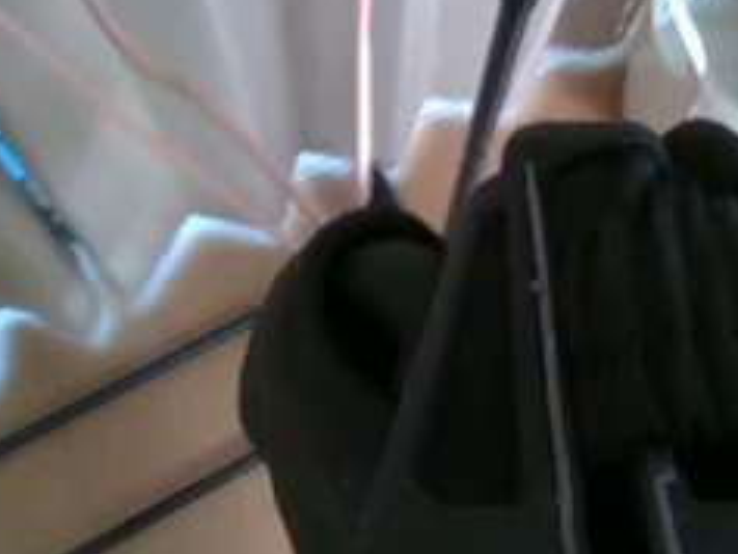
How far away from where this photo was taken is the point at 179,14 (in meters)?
0.878

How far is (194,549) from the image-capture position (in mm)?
1304

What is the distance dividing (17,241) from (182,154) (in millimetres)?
225

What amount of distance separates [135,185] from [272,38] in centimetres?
23.5

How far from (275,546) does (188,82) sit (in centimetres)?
60.3

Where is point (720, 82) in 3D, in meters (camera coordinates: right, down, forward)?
(0.540, -0.301, 1.511)

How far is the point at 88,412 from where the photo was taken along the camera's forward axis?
1.354 m

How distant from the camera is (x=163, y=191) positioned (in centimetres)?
125.7

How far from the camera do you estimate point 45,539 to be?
4.281 feet

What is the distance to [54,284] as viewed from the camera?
1181 mm

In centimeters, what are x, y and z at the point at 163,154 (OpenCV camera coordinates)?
(-23.0, -14.2, 119.4)

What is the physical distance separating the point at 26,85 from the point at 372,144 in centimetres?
56.1

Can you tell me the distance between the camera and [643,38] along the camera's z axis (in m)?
1.346

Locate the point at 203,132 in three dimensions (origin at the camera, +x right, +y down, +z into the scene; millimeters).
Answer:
(-176, -160, 1134)

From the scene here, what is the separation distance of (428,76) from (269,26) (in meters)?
0.376

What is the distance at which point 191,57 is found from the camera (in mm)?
952

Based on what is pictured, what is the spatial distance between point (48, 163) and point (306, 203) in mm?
487

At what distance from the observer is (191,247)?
1426mm
